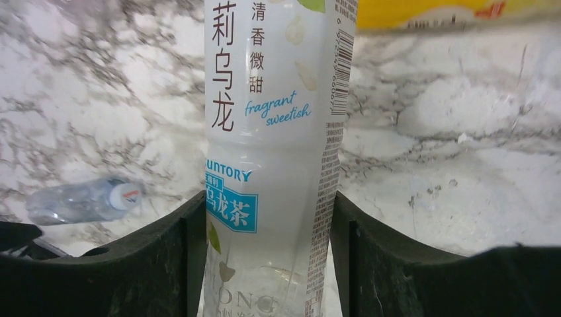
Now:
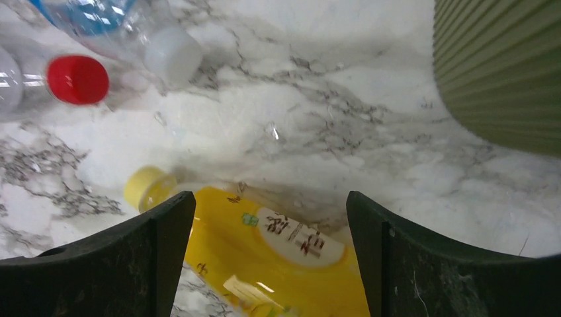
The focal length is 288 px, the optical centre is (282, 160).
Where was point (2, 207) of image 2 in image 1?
[172, 36]
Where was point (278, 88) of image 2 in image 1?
out of view
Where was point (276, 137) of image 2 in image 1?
out of view
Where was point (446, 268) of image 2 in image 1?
on the gripper
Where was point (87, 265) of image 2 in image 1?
on the gripper
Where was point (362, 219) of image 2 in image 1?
on the gripper
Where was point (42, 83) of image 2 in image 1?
out of view
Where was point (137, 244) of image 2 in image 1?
on the gripper
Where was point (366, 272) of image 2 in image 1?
on the gripper
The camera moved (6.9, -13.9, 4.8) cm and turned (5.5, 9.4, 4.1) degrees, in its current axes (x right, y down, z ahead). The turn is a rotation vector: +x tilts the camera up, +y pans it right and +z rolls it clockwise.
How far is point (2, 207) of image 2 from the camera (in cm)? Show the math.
Same point in image 1: (172, 36)
Lens distortion: small
With the camera's turn undone = (172, 36) rotated by (-5.5, -9.4, -4.1) degrees = (111, 69)
Shift in y = 69 - 207 = -138 px
Pixels from centre = 69 - 160 = -91 px
Depth = (focal length · move down - pixels from centre · move ahead) / shift = (288 · (-13.9) - (-91) · 4.8) / (-138) = (-4003.2 - (-436.8)) / (-138) = -3566.4 / (-138) = 25.8 cm
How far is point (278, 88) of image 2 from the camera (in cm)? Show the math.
Same point in image 1: out of view, so can't triangulate
Depth ≈ 19.0 cm
